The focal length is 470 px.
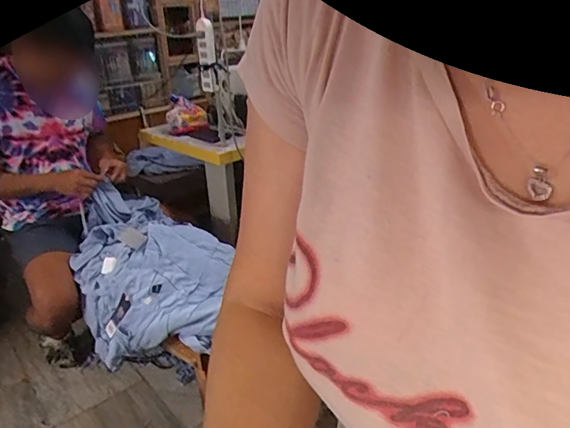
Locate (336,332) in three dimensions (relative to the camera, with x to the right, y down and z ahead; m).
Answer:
(0.024, 0.056, 0.224)

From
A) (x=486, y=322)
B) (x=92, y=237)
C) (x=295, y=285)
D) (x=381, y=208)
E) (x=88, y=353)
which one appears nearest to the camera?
(x=486, y=322)

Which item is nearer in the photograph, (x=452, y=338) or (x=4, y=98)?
(x=452, y=338)

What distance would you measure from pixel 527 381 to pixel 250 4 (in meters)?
1.50

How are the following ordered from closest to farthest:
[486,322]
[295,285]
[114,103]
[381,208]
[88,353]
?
1. [486,322]
2. [381,208]
3. [295,285]
4. [88,353]
5. [114,103]

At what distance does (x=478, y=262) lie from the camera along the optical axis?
7.39 inches

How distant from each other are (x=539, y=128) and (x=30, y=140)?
160.4cm

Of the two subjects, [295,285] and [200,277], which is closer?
[295,285]

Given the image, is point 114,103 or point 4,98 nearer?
point 4,98

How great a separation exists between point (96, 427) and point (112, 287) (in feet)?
1.95

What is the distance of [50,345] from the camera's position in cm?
172.0

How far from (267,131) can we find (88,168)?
1.48 meters

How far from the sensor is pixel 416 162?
0.21 metres

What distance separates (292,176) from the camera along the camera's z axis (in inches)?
11.24

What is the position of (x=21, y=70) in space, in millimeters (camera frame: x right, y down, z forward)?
(-804, -438, 1445)

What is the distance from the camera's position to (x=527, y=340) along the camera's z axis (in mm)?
174

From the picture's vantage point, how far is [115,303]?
117.5cm

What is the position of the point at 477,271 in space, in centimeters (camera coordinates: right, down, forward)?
(7.6, 2.3, 18.7)

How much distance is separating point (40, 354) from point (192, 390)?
599mm

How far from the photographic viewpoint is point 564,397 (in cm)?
16.1

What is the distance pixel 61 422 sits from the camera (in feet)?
4.97

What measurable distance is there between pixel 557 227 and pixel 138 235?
118.2 cm

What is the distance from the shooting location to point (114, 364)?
115.9cm
